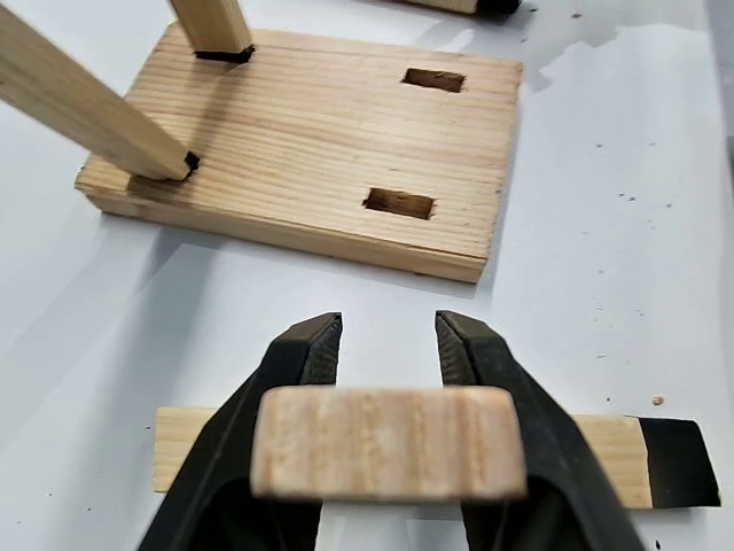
(1) depth of the short crossbar at [388, 442]
[cm] No need to be exact. Digits only.
Solution: 5
(2) what is distance of the spot at [630, 118] to the camera
[cm] No need to be exact. Digits only.
Solution: 22
(3) Need depth of the spot at [538, 16] from the camera. [cm] No need to be exact. Digits only.
Solution: 25
(4) Camera-to-spot at [499, 122] range? [cm] No need to be exact. Digits only.
Solution: 20
